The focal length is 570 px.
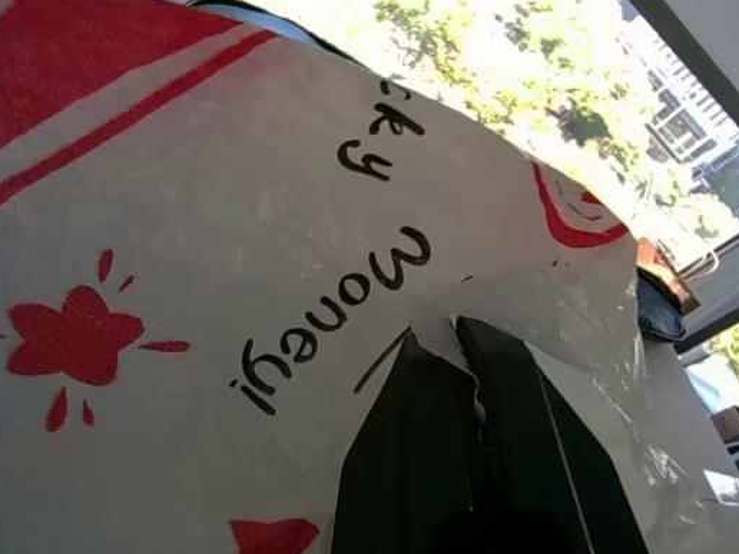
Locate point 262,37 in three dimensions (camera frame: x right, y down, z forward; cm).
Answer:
(-2.6, -5.8, 14.0)

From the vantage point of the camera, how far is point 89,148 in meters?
0.134

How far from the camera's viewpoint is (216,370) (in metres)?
0.117

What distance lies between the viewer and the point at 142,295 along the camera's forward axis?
0.122 metres

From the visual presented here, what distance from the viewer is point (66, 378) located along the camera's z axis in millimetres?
114

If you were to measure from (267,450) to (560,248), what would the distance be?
78 millimetres

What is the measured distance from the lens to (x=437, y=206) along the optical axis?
5.15 inches

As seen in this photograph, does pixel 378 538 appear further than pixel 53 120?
No

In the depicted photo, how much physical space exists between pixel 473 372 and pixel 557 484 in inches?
0.93

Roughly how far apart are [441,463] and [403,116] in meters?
0.090

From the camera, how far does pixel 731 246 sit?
85.1 centimetres

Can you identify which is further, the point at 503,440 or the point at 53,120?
the point at 53,120

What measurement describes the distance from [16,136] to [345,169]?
0.246ft

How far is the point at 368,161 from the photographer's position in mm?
134

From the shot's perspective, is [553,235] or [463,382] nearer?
[463,382]

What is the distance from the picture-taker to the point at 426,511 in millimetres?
60

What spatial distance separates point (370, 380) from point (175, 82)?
0.081 m

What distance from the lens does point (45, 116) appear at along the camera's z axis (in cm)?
13.3

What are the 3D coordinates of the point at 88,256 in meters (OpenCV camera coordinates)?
(-0.060, -0.004, 0.125)

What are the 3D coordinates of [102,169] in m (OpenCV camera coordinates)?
(-0.061, -0.024, 0.133)
